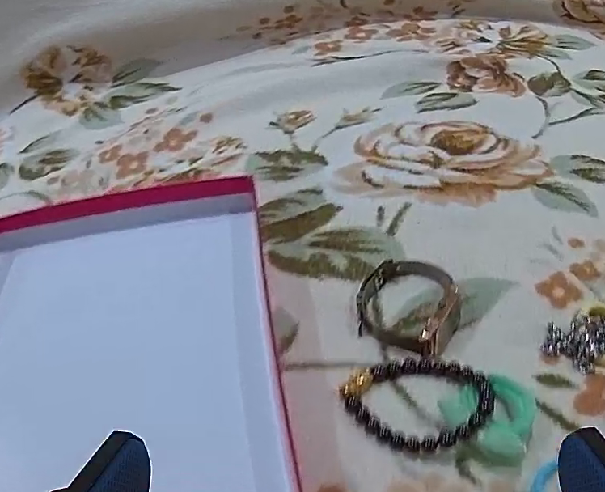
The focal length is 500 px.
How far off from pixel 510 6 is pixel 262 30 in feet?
0.97

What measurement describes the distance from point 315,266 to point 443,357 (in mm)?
101

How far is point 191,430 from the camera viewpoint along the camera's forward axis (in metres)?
0.22

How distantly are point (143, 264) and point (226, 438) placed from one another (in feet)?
0.46

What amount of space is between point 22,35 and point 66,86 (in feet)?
0.28

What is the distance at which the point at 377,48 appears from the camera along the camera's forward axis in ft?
1.66

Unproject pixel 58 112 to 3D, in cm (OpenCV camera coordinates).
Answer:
(-26.7, -14.8, 48.3)

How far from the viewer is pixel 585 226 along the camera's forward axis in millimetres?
296

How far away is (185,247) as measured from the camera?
1.068ft

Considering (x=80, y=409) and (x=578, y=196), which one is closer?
(x=80, y=409)

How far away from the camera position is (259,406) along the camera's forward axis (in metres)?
0.23

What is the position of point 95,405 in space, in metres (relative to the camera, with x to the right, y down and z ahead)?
(-0.111, 0.081, 0.238)

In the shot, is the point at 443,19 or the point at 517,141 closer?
the point at 517,141

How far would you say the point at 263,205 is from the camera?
35.6 cm

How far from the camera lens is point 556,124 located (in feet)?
1.30

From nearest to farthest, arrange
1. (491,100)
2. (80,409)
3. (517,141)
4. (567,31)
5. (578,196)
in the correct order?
(80,409)
(578,196)
(517,141)
(491,100)
(567,31)

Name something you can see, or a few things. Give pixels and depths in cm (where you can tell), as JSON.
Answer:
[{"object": "watch", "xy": [413, 304], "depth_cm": 27.0}, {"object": "black bead bracelet", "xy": [417, 400]}, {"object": "green hair tie", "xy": [509, 409]}]

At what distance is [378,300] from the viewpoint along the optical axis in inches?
10.90
